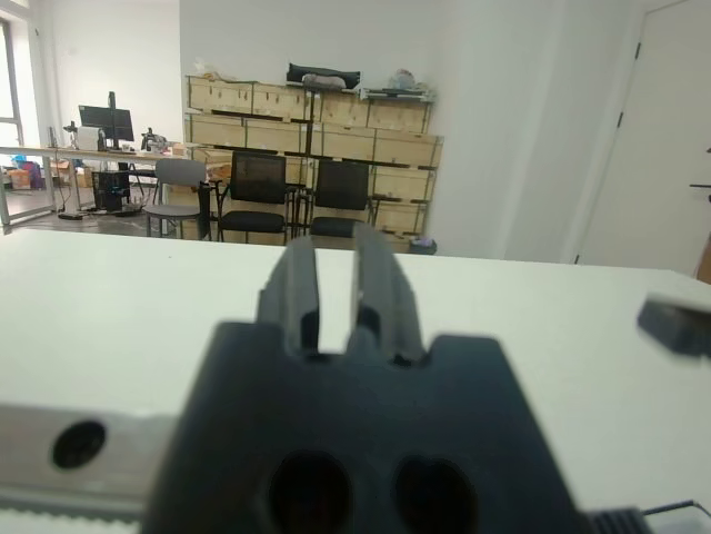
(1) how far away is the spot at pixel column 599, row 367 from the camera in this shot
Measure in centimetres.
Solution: about 33 centimetres
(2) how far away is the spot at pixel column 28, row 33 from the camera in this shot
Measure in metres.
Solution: about 3.05 metres
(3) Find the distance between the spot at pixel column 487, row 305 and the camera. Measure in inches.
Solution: about 18 inches
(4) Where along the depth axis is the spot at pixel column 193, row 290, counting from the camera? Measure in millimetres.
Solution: about 437 millimetres
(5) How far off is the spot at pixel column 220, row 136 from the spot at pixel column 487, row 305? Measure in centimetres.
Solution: about 262 centimetres
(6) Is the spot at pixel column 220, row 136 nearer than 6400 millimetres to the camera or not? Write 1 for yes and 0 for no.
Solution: 1
